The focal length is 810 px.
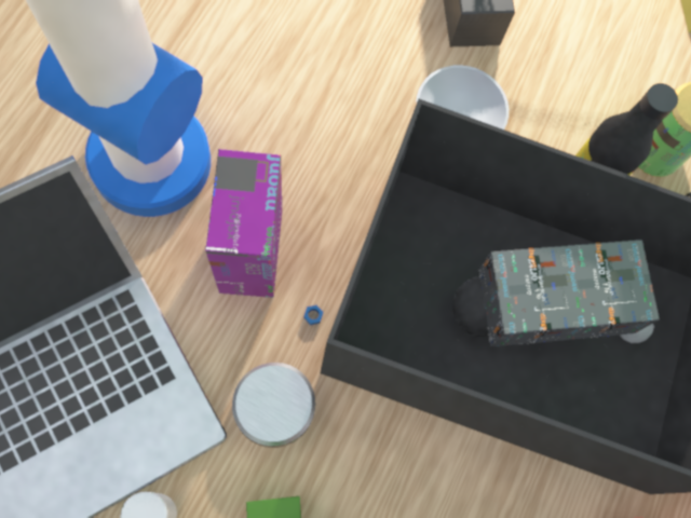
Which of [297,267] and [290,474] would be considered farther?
[297,267]

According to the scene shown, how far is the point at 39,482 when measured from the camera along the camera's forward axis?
0.818 meters

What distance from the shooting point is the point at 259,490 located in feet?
2.758

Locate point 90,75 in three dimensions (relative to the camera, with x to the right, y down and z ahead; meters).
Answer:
(-0.208, -0.150, 0.673)

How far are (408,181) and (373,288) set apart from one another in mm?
138

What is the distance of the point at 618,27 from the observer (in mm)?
1038

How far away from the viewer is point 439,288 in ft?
3.000

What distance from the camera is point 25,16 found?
0.985 m

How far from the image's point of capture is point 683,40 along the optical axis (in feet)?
3.409

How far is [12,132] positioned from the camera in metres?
0.940

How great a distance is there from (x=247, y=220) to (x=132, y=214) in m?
0.210

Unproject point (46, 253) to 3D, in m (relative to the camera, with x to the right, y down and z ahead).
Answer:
(-0.288, -0.006, 0.798)

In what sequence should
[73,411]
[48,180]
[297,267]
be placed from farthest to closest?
[297,267] → [73,411] → [48,180]

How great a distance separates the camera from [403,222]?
3.068 feet

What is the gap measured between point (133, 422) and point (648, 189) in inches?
22.41

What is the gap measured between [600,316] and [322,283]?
1.000 feet

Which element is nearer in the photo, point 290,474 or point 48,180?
point 48,180
